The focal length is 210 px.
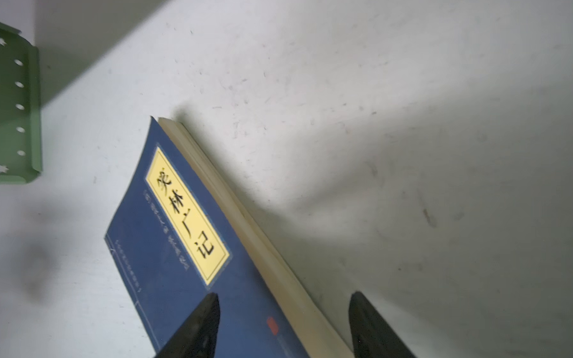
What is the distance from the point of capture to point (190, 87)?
0.543 ft

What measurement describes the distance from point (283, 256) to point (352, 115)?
8.4 centimetres

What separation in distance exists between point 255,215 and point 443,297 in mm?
102

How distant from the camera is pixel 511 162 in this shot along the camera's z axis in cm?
8.6

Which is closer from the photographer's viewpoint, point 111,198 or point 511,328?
point 511,328

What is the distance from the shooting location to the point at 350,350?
110mm

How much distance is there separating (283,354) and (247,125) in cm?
12.0

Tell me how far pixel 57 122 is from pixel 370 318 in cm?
39.0

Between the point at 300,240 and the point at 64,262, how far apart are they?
0.304 m

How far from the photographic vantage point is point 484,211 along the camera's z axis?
0.292 feet

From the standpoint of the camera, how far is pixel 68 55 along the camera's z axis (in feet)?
0.858

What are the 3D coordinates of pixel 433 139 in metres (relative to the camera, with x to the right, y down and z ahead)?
(0.066, -0.017, 0.097)

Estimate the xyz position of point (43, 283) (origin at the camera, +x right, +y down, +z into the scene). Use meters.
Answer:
(-0.311, 0.125, 0.272)

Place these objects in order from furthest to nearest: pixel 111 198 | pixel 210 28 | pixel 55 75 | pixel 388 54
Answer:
pixel 55 75, pixel 111 198, pixel 210 28, pixel 388 54

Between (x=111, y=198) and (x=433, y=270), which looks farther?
(x=111, y=198)

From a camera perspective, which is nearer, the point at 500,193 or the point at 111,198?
the point at 500,193

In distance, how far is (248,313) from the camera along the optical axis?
0.370 ft

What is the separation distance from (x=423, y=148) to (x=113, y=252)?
247 millimetres

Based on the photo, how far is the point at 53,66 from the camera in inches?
11.07

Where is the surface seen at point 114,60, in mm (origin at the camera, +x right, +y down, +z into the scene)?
(-172, -111, 214)

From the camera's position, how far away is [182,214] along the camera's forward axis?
5.63 inches

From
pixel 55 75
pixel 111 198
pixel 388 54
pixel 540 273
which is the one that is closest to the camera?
pixel 540 273

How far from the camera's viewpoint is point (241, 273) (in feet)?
0.375
